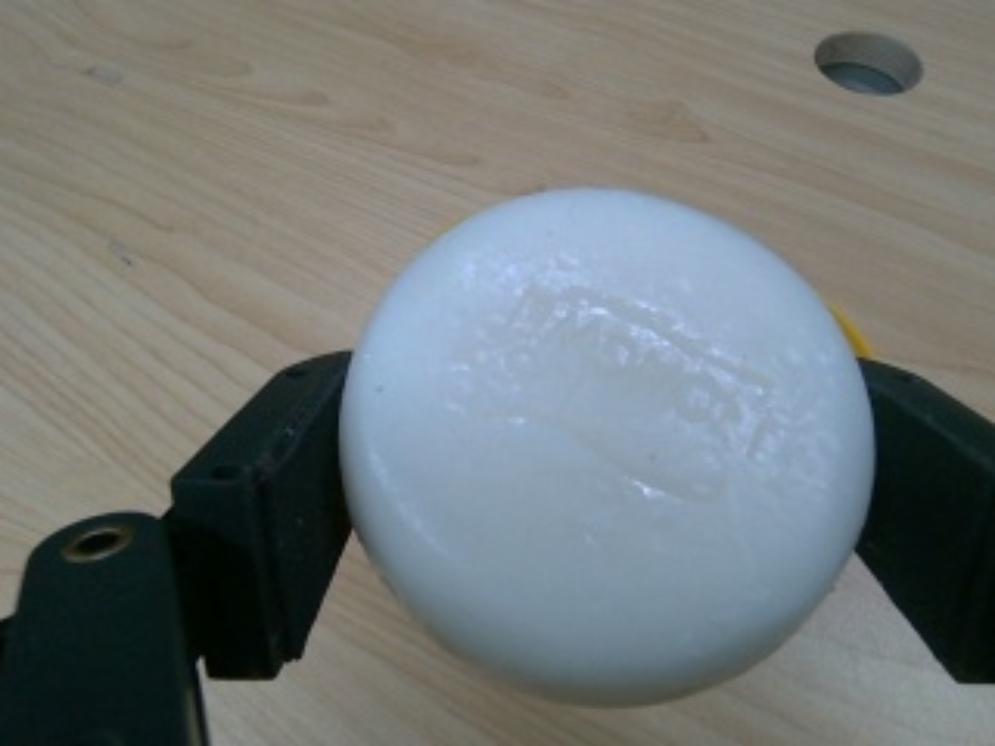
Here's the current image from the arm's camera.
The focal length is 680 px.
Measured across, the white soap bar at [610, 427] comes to 6.1 centimetres.
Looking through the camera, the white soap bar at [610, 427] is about 7.5 centimetres away.
